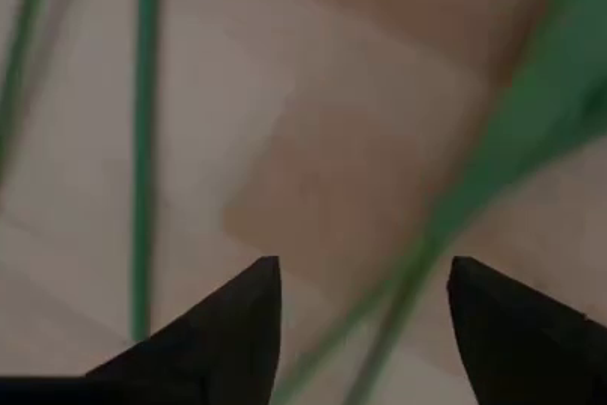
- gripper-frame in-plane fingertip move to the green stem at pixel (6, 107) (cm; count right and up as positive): [-10, 3]
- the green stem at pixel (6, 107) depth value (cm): 14
